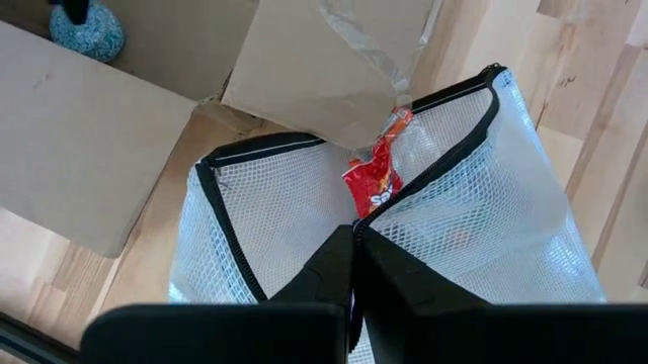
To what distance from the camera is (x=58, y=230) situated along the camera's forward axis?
0.244 metres

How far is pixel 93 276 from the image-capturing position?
0.362 meters

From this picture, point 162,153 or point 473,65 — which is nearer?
point 162,153

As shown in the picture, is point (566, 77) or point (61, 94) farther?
point (566, 77)

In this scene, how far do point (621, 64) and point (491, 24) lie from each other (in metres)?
0.127

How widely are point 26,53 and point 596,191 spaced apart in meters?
0.513

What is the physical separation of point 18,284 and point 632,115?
26.44 inches

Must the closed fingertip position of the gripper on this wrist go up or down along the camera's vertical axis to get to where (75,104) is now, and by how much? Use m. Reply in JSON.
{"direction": "up", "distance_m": 0.081}

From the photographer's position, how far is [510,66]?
325 millimetres

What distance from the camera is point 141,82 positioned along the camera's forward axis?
9.73 inches

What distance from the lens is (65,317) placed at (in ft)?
1.190

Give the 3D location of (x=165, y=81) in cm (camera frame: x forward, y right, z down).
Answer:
(35.8, -17.7, -11.4)

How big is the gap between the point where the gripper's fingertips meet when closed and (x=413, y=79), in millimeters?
272

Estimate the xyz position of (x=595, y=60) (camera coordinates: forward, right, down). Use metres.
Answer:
(0.316, 0.263, -0.122)

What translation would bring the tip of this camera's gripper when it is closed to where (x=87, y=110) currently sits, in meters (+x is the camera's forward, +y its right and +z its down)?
(0.140, -0.194, -0.076)

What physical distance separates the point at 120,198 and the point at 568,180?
0.393m

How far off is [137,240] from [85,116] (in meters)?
0.160

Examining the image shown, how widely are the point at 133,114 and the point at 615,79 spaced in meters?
0.433

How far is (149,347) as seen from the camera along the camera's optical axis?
0.116 feet

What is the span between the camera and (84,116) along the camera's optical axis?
0.819ft

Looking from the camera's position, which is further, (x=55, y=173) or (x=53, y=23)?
(x=53, y=23)

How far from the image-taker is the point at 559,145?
1.038ft

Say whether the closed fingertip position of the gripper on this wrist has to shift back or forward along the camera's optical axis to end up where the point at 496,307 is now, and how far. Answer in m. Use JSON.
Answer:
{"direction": "back", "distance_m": 0.074}

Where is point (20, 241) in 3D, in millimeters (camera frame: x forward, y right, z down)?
(374, -353, 65)

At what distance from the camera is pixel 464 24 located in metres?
0.333
